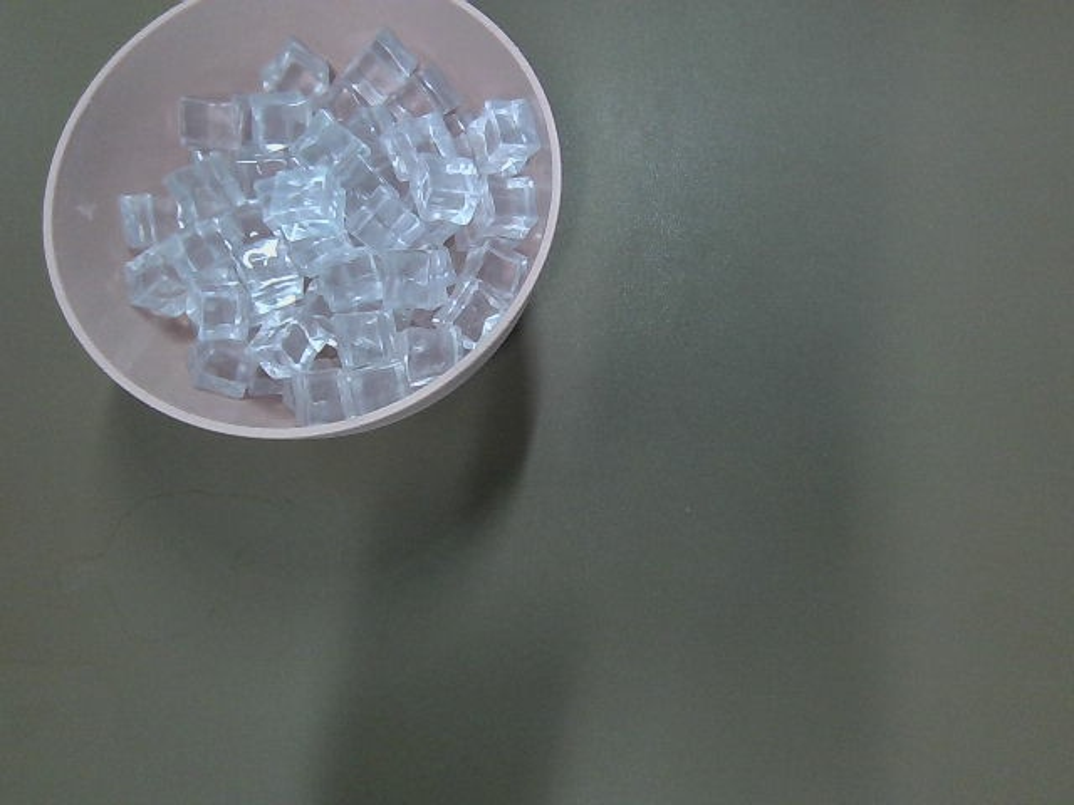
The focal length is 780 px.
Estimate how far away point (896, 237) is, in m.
0.38
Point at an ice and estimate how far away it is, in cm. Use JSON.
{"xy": [210, 121], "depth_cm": 34.5}
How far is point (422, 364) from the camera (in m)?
0.31
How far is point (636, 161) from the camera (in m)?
0.40
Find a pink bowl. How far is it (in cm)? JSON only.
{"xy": [207, 49], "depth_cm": 33.5}
